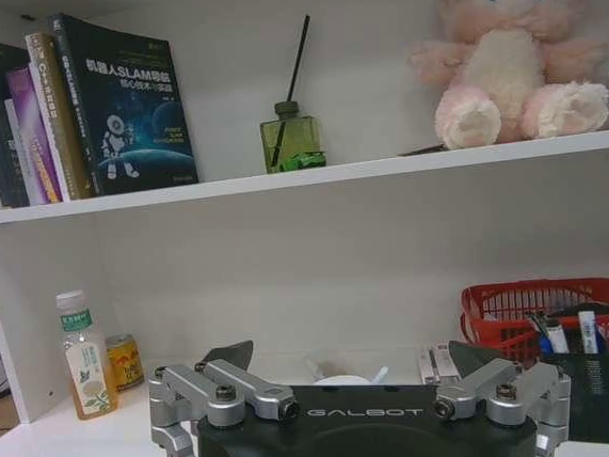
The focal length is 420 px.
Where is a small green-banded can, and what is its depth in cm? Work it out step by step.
Location: (123, 352)
Edge pixels: (118, 335), (131, 386)
Span in the image = √((131 - 118)² + (386 - 335)²) = 53 px
Real span ≈ 9.4 cm
Distance = focal length · real span / span in the image = 420 · 9.4 / 53 = 74.5 cm
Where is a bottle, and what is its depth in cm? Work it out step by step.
Location: (90, 372)
Edge pixels: (71, 291), (99, 414)
Span in the image = √((99 - 71)² + (414 - 291)²) = 126 px
Real span ≈ 20.2 cm
Distance = focal length · real span / span in the image = 420 · 20.2 / 126 = 67.3 cm
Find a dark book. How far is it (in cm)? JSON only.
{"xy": [118, 75], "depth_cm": 65.4}
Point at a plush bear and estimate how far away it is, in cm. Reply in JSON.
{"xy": [514, 75], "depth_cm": 53.8}
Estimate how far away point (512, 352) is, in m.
0.56
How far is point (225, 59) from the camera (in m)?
0.73
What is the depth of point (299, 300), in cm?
80.1
